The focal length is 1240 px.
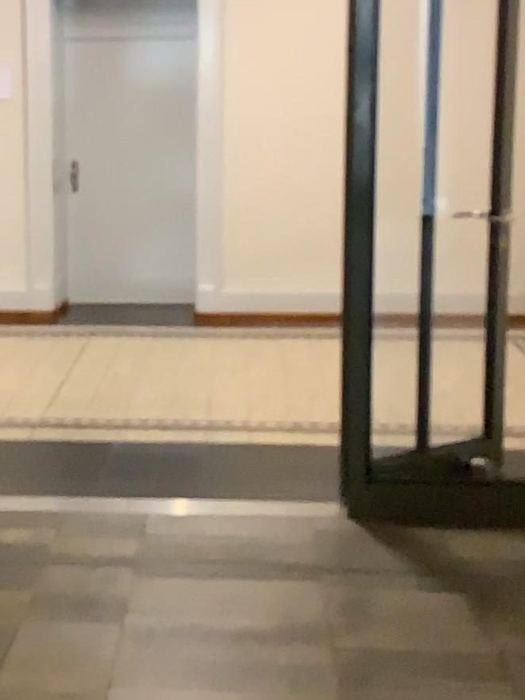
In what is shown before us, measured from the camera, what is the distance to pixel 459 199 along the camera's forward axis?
492 cm

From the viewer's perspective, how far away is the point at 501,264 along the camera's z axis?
16.2 feet

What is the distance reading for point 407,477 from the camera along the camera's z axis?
4.79 metres

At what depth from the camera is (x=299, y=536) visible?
14.5 feet

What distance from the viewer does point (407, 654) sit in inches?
139
